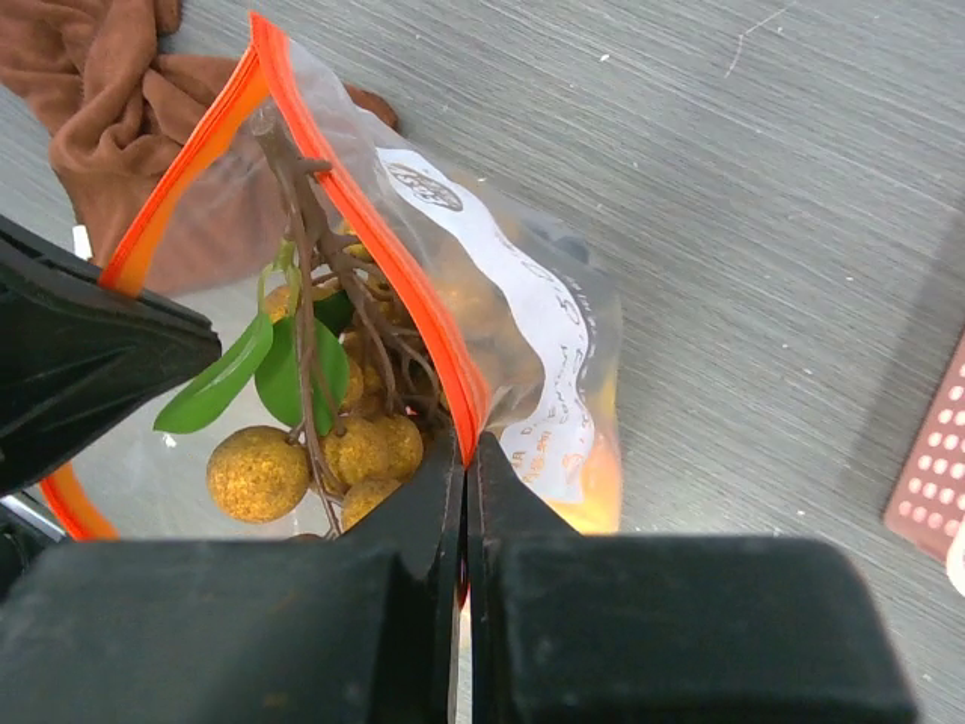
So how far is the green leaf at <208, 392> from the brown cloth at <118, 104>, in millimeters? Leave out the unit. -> 368
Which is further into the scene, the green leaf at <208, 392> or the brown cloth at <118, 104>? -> brown cloth
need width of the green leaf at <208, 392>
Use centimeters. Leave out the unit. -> 1.1
